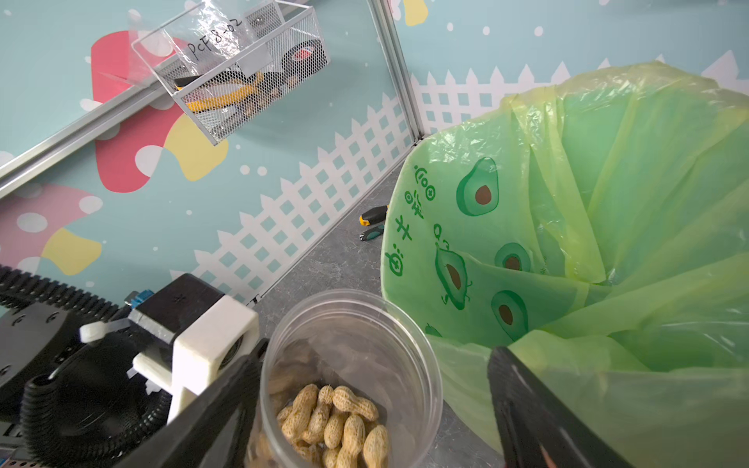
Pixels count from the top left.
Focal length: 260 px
What lateral offset separates the green-bagged bin @ (565, 244) from the gripper's fingertips?
A. 21.8 centimeters to the left
B. 21.8 centimeters to the right
-> B
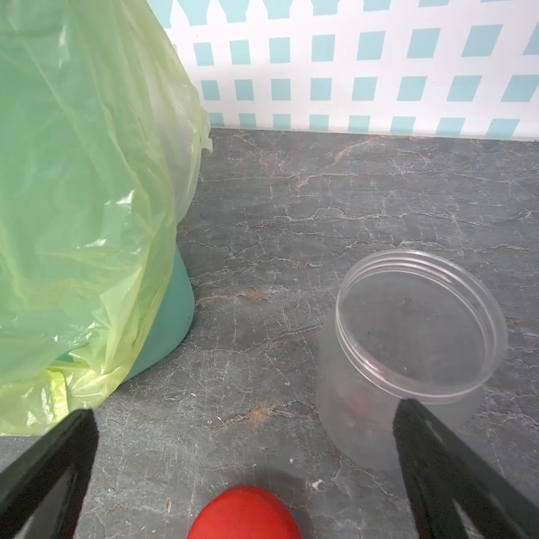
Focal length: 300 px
What lateral offset separates the red lid @ (246, 513) from the gripper's fingertips?
-> 0.4 centimeters to the right
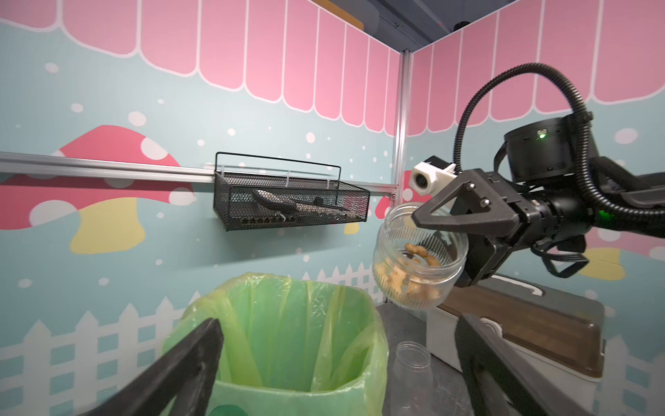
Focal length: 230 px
What lateral offset separates the jar @ (416, 279) from the gripper's fingertips?
A. 6.6 centimeters to the right
B. 6.6 centimeters to the left
-> A
